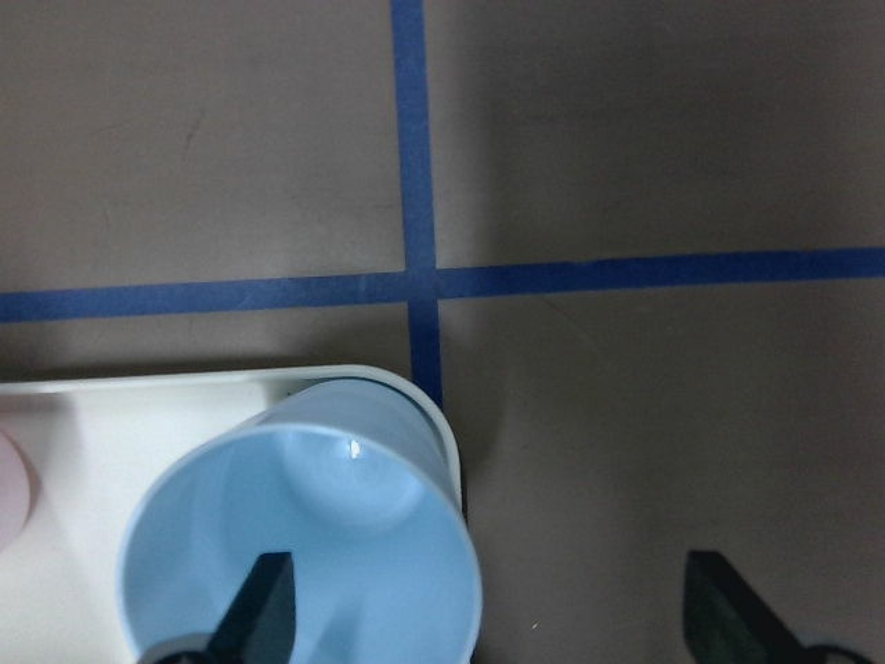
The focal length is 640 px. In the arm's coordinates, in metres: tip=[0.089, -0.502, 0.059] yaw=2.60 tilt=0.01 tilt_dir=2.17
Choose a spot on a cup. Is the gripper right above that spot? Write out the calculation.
Cup: at (336, 477)
Going straight down, the gripper lands at: (481, 480)
Offset right in the image ≈ -0.050 m
Offset up in the image ≈ 0.003 m
Image right, in the arm's axes = (cos(yaw), sin(yaw)) = (cos(2.60), sin(2.60)) = (-0.857, 0.516)
Image up, in the arm's axes = (-sin(yaw), cos(yaw)) = (-0.516, -0.857)
Move = offset right * image right + offset up * image up = -0.050 * (-0.857, 0.516) + 0.003 * (-0.516, -0.857) = (0.041, -0.028) m
New position = tip + move = (0.089, -0.502) + (0.041, -0.028) = (0.130, -0.530) m
Distance to move = sqrt(0.041^2 + (-0.028)^2) = 0.050 m
Lined up (within 0.02 m)? 0.050 >= 0.02, so no
